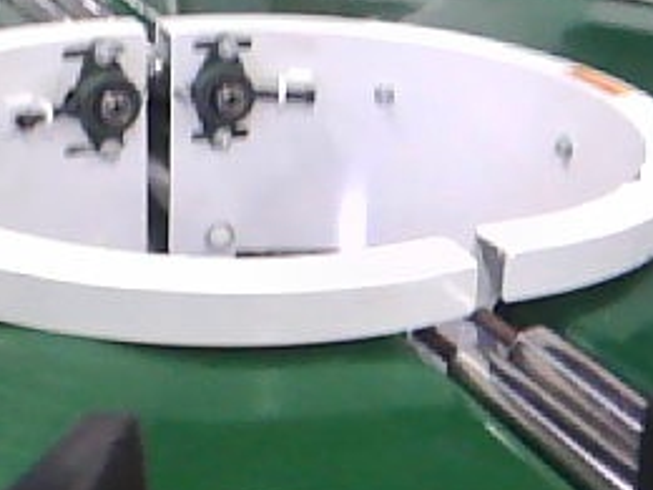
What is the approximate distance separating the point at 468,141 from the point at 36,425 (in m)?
0.649

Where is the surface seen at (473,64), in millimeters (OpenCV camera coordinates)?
(138, -169, 1157)

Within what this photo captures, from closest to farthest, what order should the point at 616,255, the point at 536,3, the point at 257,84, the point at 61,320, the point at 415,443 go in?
1. the point at 415,443
2. the point at 61,320
3. the point at 616,255
4. the point at 257,84
5. the point at 536,3

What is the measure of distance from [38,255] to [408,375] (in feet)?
0.685

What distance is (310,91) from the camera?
1.203 m

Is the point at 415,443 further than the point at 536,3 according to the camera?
No

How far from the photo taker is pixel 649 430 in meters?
0.125

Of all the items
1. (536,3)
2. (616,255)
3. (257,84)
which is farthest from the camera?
(536,3)

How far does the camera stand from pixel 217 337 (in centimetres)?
66.8

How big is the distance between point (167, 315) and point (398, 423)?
13.6 centimetres

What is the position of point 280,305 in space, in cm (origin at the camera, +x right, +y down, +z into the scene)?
(-2.4, 3.2, 66.7)

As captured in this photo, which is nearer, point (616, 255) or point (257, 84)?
point (616, 255)

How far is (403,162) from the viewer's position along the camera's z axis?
1.201 m

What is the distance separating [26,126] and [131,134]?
0.342 ft

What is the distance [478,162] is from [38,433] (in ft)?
2.120

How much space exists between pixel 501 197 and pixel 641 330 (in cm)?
42.0

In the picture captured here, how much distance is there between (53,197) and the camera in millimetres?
1119

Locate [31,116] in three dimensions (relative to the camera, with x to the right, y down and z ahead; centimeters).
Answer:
(-25.3, -11.1, 108.6)

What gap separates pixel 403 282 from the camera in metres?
0.687

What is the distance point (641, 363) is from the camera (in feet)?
2.290

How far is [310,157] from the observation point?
1.225m

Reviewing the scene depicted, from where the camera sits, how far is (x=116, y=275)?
0.669 m

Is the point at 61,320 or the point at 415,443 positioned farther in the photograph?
the point at 61,320
